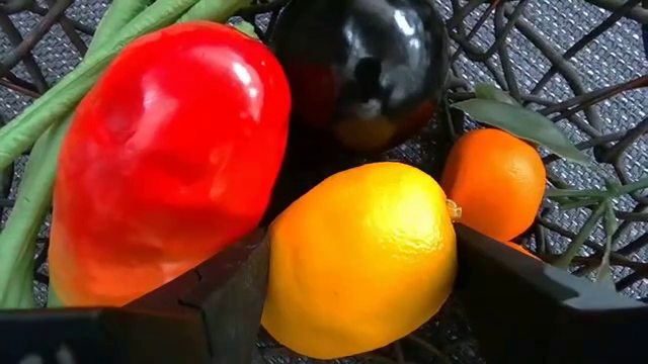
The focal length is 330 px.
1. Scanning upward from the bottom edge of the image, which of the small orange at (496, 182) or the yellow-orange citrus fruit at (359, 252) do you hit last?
The small orange
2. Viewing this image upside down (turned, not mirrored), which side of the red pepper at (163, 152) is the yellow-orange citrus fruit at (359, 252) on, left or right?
Left
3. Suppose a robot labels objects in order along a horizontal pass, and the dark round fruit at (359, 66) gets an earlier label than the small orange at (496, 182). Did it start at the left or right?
Left
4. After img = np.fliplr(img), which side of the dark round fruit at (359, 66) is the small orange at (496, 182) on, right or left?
Left
